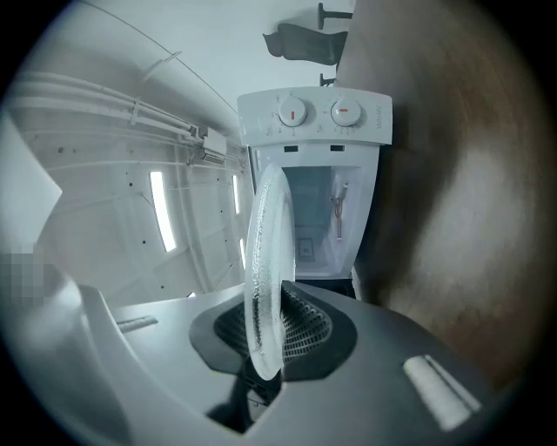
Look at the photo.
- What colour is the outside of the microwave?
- The outside of the microwave is white.
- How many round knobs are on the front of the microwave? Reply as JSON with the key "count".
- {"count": 2}
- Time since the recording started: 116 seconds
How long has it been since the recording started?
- It has been 116 seconds since the recording started.
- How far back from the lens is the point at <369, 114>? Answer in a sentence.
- Measured from the camera, the point at <369, 114> is 14 cm away.
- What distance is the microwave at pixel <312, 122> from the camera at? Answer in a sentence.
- The microwave at pixel <312, 122> has a depth from the camera of 16 cm.
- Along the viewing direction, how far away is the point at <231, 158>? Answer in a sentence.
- The distance from the camera to the point at <231, 158> is 404 cm.
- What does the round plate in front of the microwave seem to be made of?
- Clear glass or plastic
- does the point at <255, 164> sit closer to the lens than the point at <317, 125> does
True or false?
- False.
